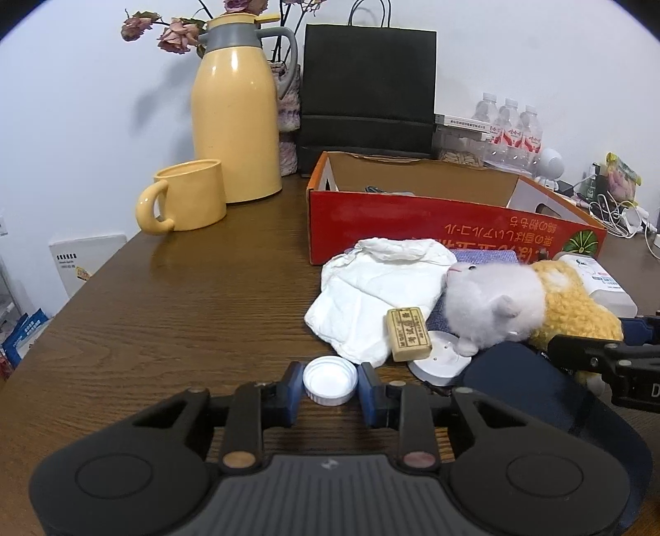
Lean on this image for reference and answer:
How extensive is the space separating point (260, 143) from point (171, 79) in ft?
1.400

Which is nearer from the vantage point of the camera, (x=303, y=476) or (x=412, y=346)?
(x=303, y=476)

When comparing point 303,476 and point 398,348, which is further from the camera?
point 398,348

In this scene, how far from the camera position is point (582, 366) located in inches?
4.63

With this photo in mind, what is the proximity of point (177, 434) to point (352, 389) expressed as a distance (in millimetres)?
102

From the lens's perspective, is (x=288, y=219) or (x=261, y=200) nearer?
(x=288, y=219)

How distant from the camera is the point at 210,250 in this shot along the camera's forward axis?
1.028 feet

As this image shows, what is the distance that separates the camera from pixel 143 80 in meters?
0.516

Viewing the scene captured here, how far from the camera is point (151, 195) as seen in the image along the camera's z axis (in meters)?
0.296

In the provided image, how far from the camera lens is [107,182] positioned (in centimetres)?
66.5

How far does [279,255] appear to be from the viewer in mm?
301

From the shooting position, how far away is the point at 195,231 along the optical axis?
35.5 centimetres

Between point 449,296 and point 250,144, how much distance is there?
1.205 ft

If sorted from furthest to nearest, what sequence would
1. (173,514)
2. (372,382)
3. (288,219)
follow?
1. (288,219)
2. (372,382)
3. (173,514)

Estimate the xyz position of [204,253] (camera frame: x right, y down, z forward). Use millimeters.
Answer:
(-136, -48, 309)

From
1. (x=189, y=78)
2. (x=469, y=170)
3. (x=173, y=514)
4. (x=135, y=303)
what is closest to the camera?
(x=173, y=514)

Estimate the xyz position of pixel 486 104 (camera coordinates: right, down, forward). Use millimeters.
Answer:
(360, -448, 537)

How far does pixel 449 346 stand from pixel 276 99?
434 millimetres

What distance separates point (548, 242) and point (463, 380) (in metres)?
0.207

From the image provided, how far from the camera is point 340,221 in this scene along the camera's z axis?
252 mm

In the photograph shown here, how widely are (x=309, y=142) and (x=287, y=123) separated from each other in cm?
5.7

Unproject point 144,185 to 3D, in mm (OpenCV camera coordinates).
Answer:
(-508, -305, 682)

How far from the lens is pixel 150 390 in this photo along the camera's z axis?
0.528ft
